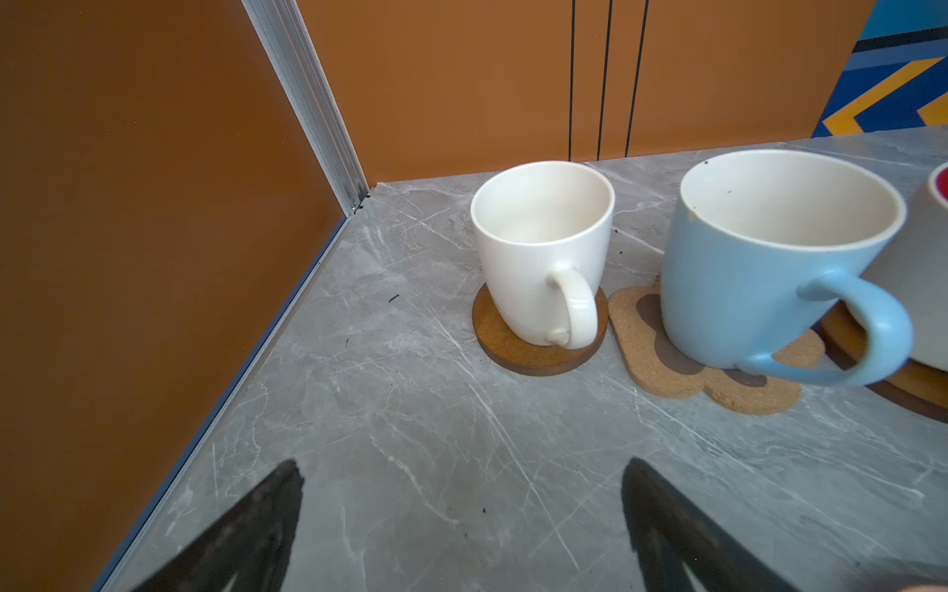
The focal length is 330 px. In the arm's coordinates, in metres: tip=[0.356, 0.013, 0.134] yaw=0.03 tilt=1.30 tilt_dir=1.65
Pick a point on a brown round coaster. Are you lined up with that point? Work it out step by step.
Brown round coaster: pixel (534, 360)
Spot straight below the gripper: (499, 574)
Offset right in the picture: about 0.037 m
Offset up in the picture: about 0.112 m
Picture right, in the arm's axes = (cos(yaw), sin(yaw)) = (cos(0.03), sin(0.03)) = (1.000, 0.030)
Picture up, in the arm's axes = (-sin(yaw), cos(yaw)) = (-0.030, 1.000)
Move = offset right * picture right + offset up * picture up = 0.037 * (1.000, 0.030) + 0.112 * (-0.030, 1.000) = (0.034, 0.113) m
New position = tip + move = (0.356, 0.013) + (0.034, 0.113) = (0.390, 0.126) m
Length of the move = sqrt(0.034^2 + 0.113^2) = 0.118 m
Lined up (within 0.02 m)? 0.118 >= 0.02, so no
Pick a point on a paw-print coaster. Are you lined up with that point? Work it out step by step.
Paw-print coaster: pixel (666, 373)
Spot straight below the gripper: (499, 574)
Offset right in the picture: about 0.122 m
Offset up in the picture: about 0.092 m
Picture right, in the arm's axes = (cos(yaw), sin(yaw)) = (cos(0.03), sin(0.03)) = (1.000, 0.030)
Picture up, in the arm's axes = (-sin(yaw), cos(yaw)) = (-0.030, 1.000)
Move = offset right * picture right + offset up * picture up = 0.122 * (1.000, 0.030) + 0.092 * (-0.030, 1.000) = (0.119, 0.096) m
New position = tip + move = (0.356, 0.013) + (0.119, 0.096) = (0.475, 0.109) m
Length of the move = sqrt(0.119^2 + 0.096^2) = 0.153 m
Lined up (within 0.02 m)? 0.153 >= 0.02, so no
